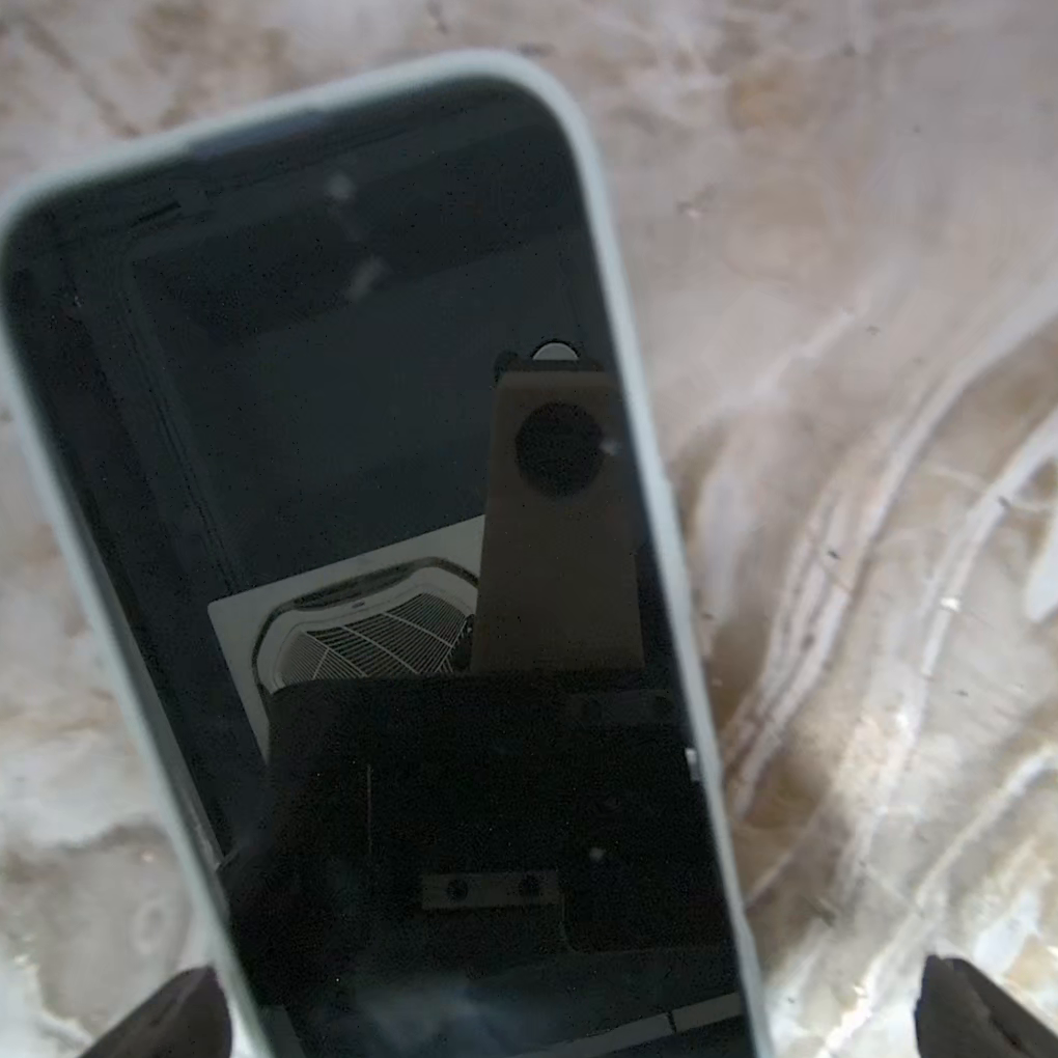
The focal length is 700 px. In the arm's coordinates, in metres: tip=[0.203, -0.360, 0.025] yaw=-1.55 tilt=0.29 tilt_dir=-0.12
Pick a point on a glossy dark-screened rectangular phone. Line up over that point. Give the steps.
Glossy dark-screened rectangular phone: at (369, 561)
Going straight down, the gripper lands at: (566, 975)
Offset right in the image ≈ -0.027 m
Offset up in the image ≈ 0.056 m
Image right, in the arm's axes = (cos(yaw), sin(yaw)) = (cos(-1.55), sin(-1.55)) = (0.021, -1.000)
Image up, in the arm's axes = (-sin(yaw), cos(yaw)) = (1.000, 0.021)
Move = offset right × image right + offset up × image up = -0.027 × (0.021, -1.000) + 0.056 × (1.000, 0.021) = (0.055, 0.028) m
Target = tip + move = (0.203, -0.360) + (0.055, 0.028) = (0.258, -0.332) m
Distance to move = √(0.055² + 0.028²) = 0.062 m
Lined up before moving (within 0.02 m)? 0.062 ≥ 0.02, so no
